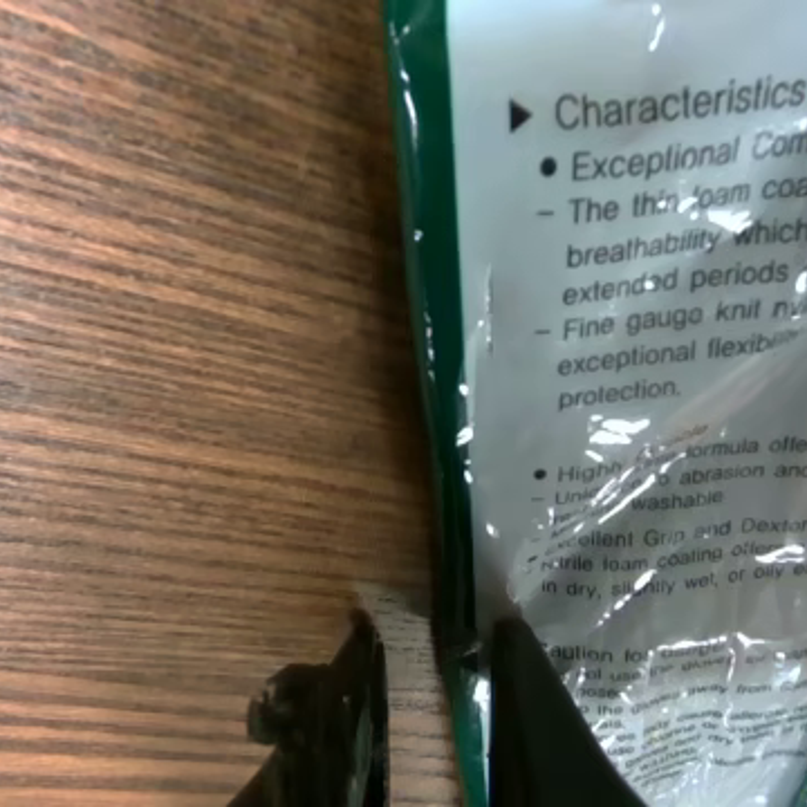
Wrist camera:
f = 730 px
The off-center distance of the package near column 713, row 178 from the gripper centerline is 26 mm right.
